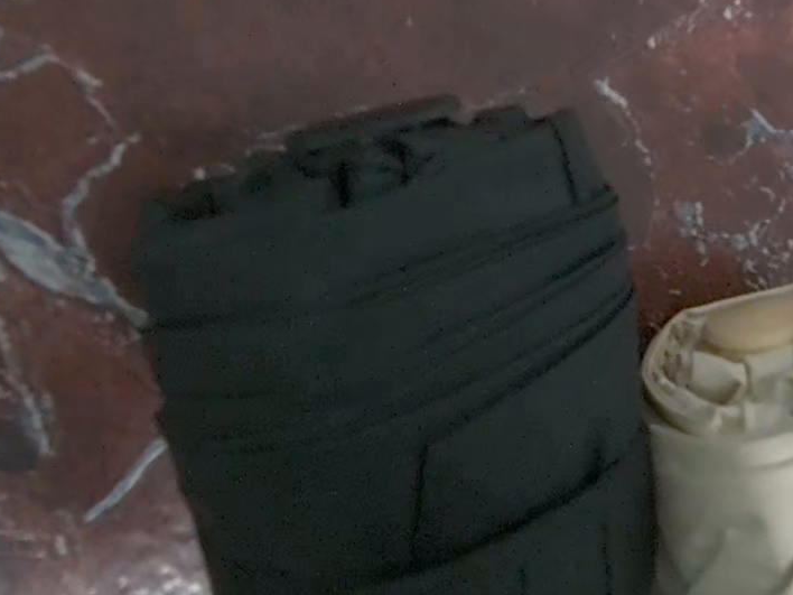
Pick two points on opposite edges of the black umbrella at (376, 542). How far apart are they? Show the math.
Real size ≈ 5.7 cm
Edge pixels: (206, 568), (651, 501)
Size in the image = √((651 - 206)² + (568 - 501)²) = 450 px
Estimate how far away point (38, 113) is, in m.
0.11
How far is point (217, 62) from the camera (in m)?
0.12
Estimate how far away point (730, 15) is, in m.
0.14
